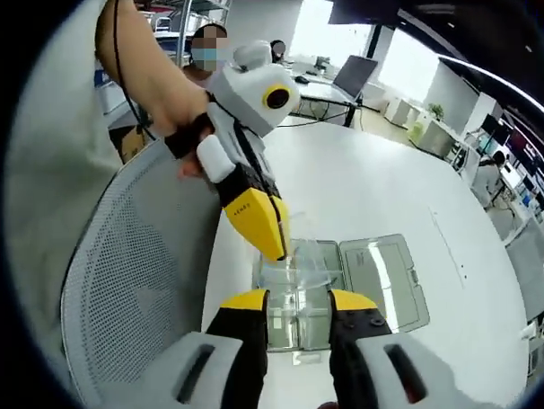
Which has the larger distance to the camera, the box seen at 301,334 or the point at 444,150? point at 444,150
